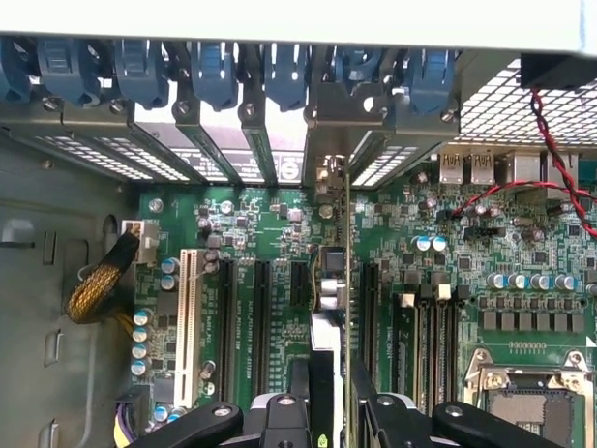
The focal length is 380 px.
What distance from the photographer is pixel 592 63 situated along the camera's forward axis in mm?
85

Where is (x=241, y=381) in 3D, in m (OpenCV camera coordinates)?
(-0.033, 0.091, 0.218)

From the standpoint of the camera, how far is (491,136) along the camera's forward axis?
7.30 inches

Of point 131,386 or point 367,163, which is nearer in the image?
point 367,163

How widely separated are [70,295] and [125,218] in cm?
6.3

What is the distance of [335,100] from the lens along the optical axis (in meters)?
0.116

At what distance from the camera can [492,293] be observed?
0.223m

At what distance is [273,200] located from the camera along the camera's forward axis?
0.744ft

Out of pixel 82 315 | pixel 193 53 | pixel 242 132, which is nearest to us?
pixel 193 53

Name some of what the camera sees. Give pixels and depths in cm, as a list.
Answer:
- blue latches (213,74): 10.3 cm

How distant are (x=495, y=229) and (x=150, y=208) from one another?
20.3 centimetres

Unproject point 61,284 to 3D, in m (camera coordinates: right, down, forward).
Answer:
(-0.104, 0.027, 0.165)

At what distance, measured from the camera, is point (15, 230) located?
13.7 cm

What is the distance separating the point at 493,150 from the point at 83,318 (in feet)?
0.708

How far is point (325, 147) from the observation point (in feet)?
0.467

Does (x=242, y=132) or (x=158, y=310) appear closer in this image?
(x=242, y=132)

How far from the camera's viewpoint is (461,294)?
0.209 m

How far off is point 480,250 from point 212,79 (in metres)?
0.188
